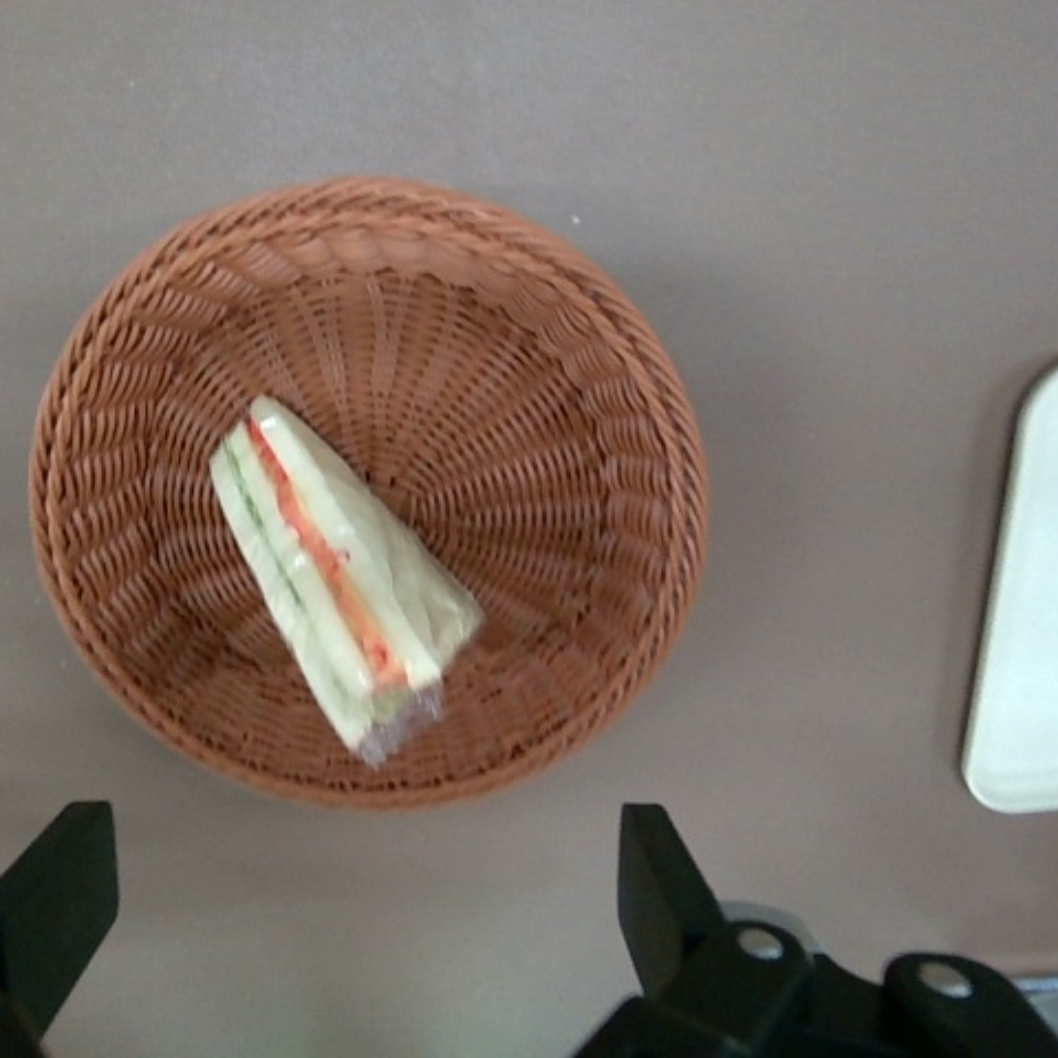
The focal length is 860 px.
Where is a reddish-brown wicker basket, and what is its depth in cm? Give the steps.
Position in the image: (609, 417)
Edge pixels: (147, 253), (589, 736)
Apparent span = sqrt((589 - 147)^2 + (736 - 253)^2) = 655 px
Real span ≈ 28.6 cm
Depth = focal length * real span / apparent span = 860 * 28.6 / 655 = 37.6 cm
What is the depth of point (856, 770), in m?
0.49
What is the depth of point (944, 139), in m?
0.36
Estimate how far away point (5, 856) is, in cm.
50.6
